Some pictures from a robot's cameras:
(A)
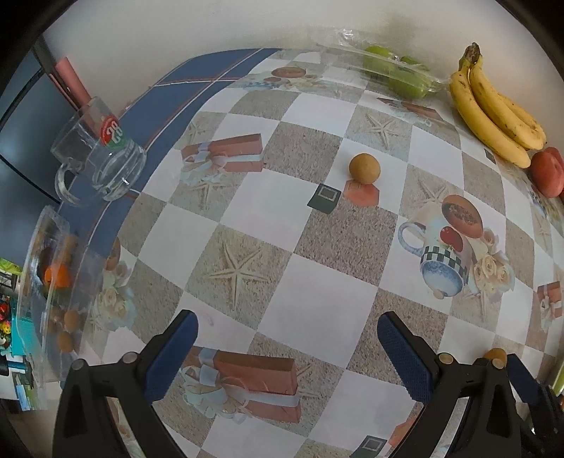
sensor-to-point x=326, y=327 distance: 0.134 m
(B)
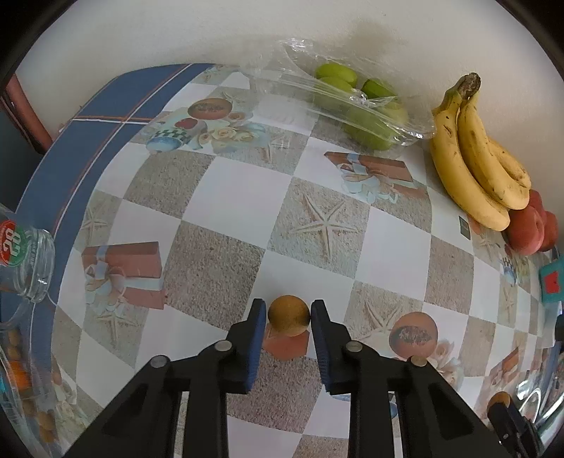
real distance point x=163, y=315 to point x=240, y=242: 0.076 m
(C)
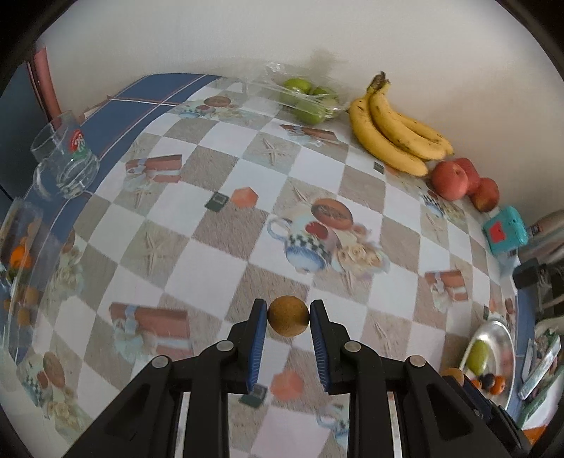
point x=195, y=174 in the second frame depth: 0.154 m
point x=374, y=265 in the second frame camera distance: 0.150 m
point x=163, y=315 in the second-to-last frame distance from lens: 0.128 m
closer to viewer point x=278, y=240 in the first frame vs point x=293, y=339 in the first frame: point x=293, y=339 in the first frame
